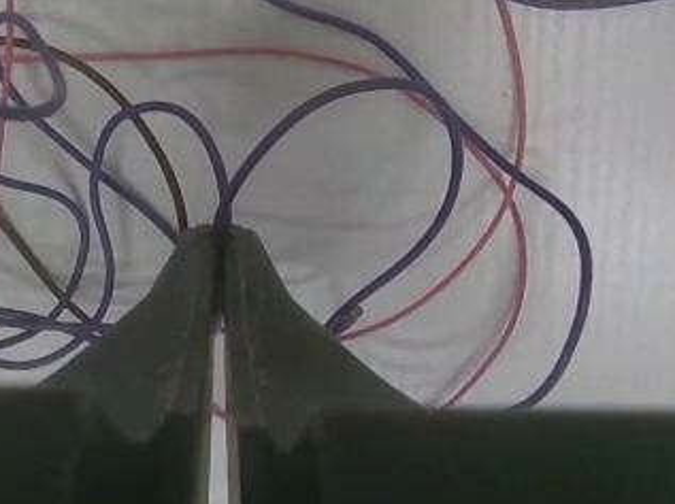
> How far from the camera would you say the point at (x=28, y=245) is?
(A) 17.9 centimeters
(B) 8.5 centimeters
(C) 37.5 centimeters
(A)
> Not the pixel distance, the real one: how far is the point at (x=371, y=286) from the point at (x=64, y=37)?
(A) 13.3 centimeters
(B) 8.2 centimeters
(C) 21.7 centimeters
(B)
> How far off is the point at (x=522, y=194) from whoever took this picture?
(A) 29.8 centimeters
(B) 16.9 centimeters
(B)
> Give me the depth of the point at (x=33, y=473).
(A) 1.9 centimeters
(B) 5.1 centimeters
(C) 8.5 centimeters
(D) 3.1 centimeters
(D)
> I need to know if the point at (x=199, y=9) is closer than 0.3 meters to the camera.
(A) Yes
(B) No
(A)
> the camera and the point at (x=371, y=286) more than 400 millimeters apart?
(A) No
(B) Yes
(A)
